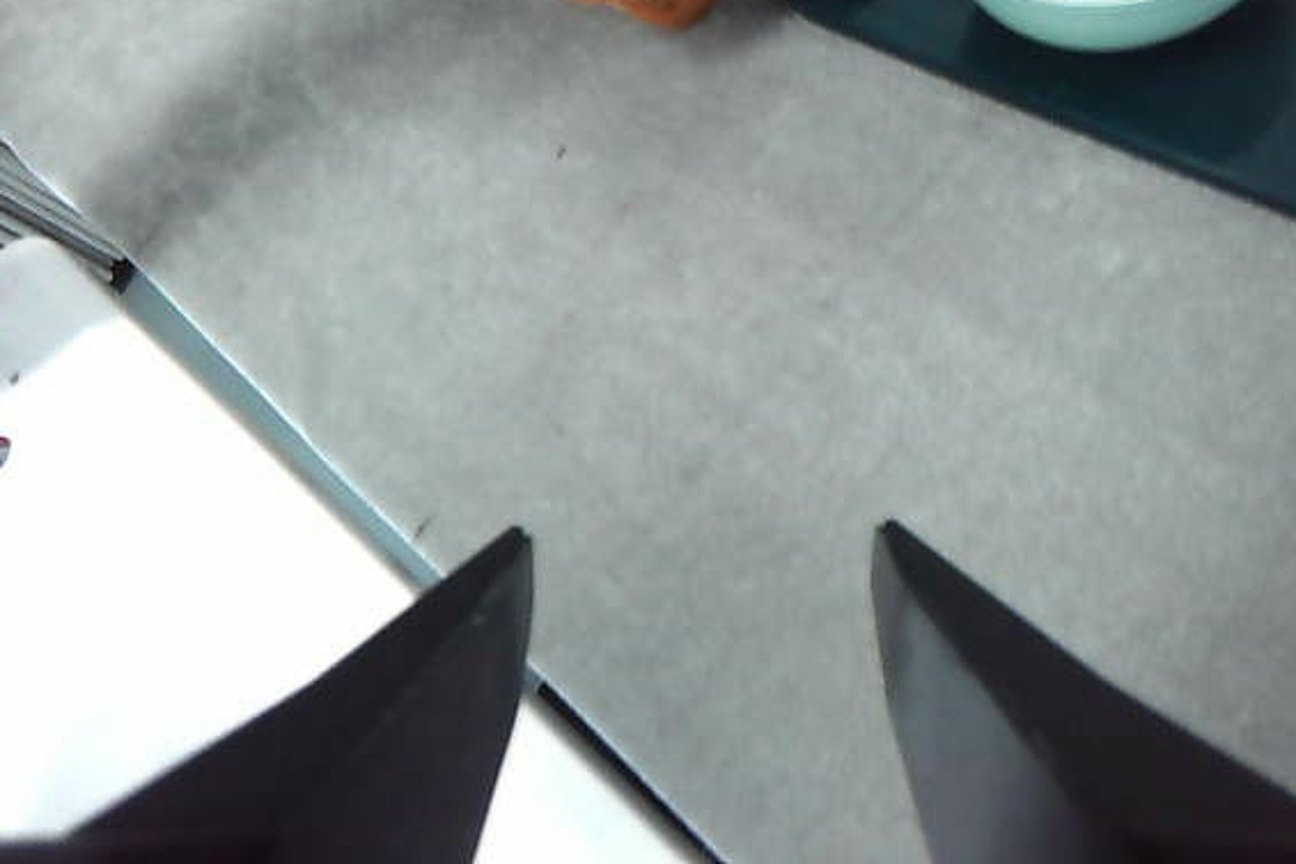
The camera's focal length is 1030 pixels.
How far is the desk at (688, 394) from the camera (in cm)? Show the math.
True size ≈ 24.9 cm
Edges: (551, 669), (862, 48)
Size in the image = √((862 − 551)² + (669 − 48)²) = 695 px
Distance = focal length × true size / size in the image = 1030 × 24.9 / 695 = 36.9 cm
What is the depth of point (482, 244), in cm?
41.7
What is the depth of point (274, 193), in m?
0.468
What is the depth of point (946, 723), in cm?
9.4
